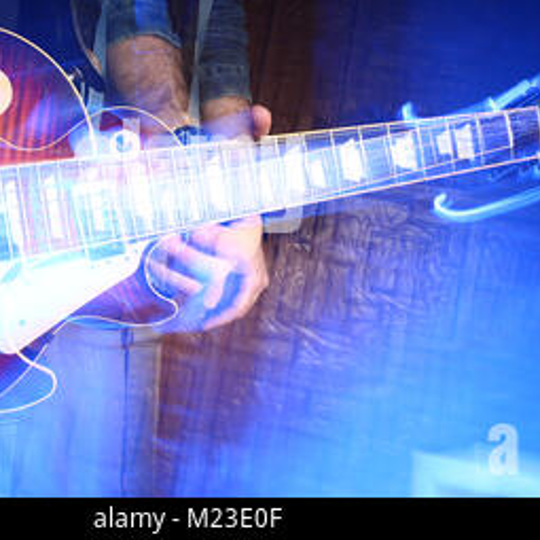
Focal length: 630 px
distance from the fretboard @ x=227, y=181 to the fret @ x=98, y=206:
8.5 cm
